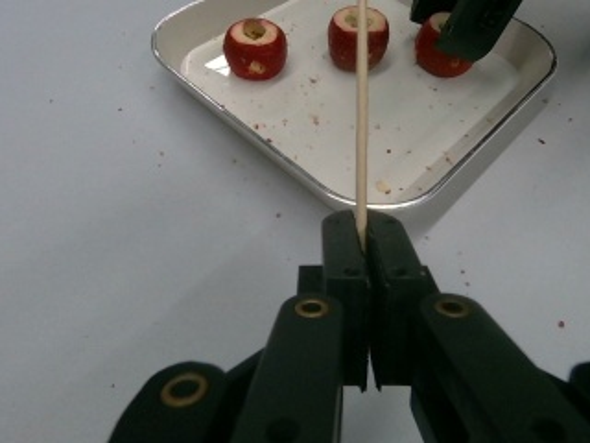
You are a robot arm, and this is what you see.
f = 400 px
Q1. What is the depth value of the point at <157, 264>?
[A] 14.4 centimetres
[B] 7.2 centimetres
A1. [A]

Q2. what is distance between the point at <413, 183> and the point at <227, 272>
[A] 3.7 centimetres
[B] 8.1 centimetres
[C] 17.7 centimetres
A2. [B]

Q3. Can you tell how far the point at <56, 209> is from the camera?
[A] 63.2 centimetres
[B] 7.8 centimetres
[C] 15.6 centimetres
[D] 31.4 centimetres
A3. [C]

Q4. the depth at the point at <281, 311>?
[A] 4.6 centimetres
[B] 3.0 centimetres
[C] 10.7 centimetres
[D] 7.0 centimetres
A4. [D]

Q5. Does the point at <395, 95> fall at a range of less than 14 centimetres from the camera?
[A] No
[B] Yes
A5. [A]

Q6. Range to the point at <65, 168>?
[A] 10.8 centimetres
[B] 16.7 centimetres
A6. [B]

